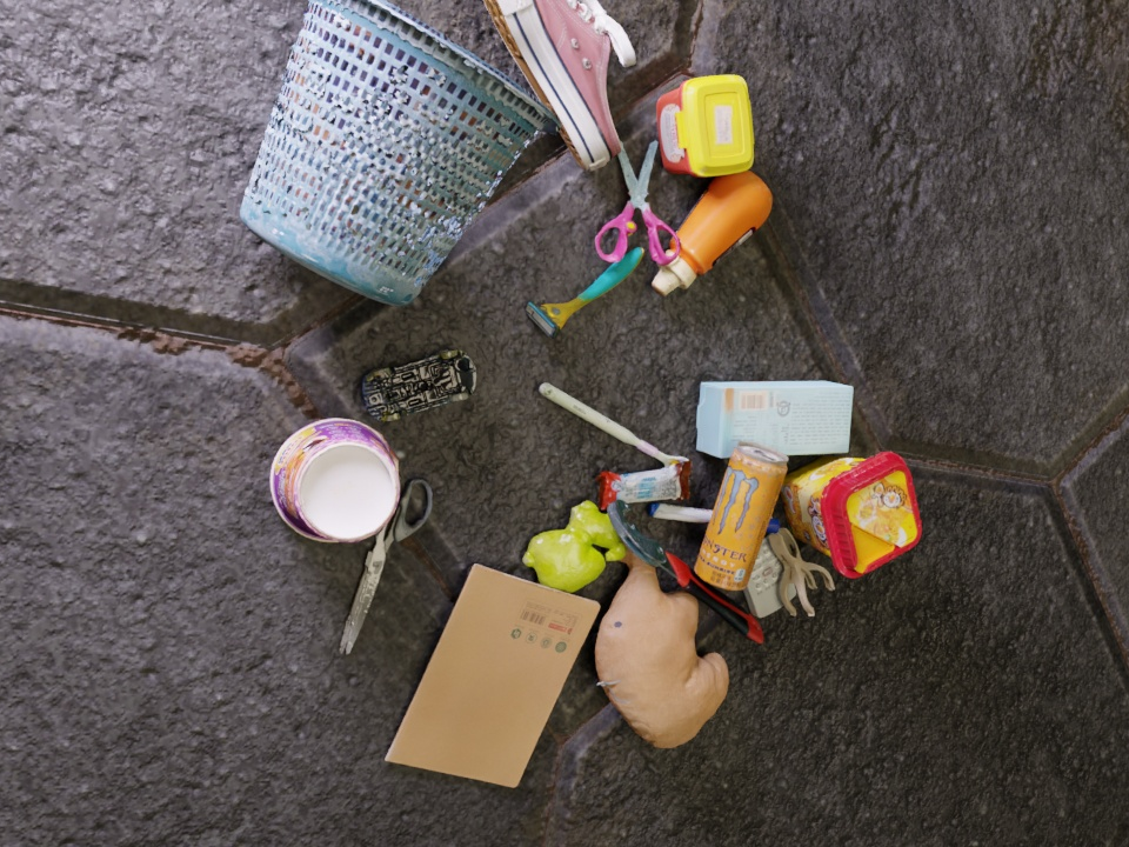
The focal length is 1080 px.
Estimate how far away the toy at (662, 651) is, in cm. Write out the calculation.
Edges: (654, 568), (654, 746)
Actual size across the view ~ 18.3 cm
Size in the image = 746 - 568 = 178 px
Distance = focal length * actual size / size in the image = 1080 * 18.3 / 178 = 111.0 cm
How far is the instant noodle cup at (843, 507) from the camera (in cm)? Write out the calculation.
Edges: (786, 518), (921, 519)
Actual size across the view ~ 14.6 cm
Size in the image = sqrt((921 - 786)**2 + (519 - 518)**2) = 135 px
Distance = focal length * actual size / size in the image = 1080 * 14.6 / 135 = 116.8 cm
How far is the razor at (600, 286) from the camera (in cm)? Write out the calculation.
Edges: (527, 314), (643, 253)
Actual size across the view ~ 12.7 cm
Size in the image = sqrt((643 - 527)**2 + (314 - 253)**2) = 131 px
Distance = focal length * actual size / size in the image = 1080 * 12.7 / 131 = 104.7 cm
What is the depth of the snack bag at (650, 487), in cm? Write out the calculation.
Edges: (598, 489), (689, 479)
Actual size across the view ~ 9.3 cm
Size in the image = sqrt((689 - 598)**2 + (489 - 479)**2) = 92 px
Distance = focal length * actual size / size in the image = 1080 * 9.3 / 92 = 109.2 cm
